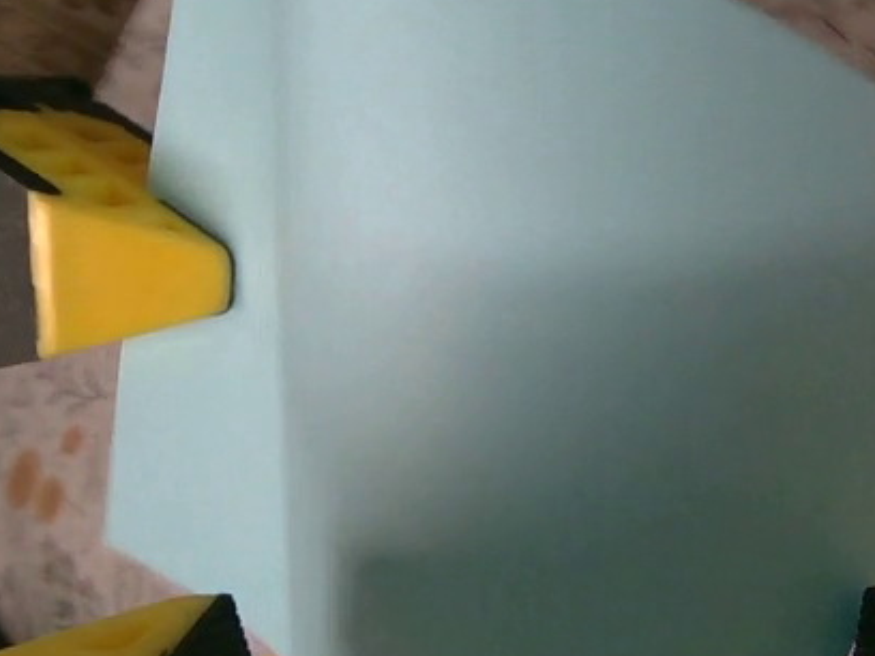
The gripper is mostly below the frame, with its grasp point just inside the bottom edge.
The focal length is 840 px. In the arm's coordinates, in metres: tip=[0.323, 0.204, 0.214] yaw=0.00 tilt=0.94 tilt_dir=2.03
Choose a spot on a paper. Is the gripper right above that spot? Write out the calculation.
Paper: at (625, 316)
Spot straight below the gripper: (590, 629)
Offset right in the image ≈ 0.015 m
Offset up in the image ≈ 0.032 m
Image right, in the arm's axes = (cos(yaw), sin(yaw)) = (cos(0.00), sin(0.00)) = (1.000, 0.000)
Image up, in the arm's axes = (-sin(yaw), cos(yaw)) = (0.000, 1.000)
Move = offset right × image right + offset up × image up = 0.015 × (1.000, 0.000) + 0.032 × (0.000, 1.000) = (0.015, 0.032) m
New position = tip + move = (0.323, 0.204) + (0.015, 0.032) = (0.338, 0.236) m
Distance to move = √(0.015² + 0.032²) = 0.035 m
Lined up (within 0.02 m)? 0.035 ≥ 0.02, so no
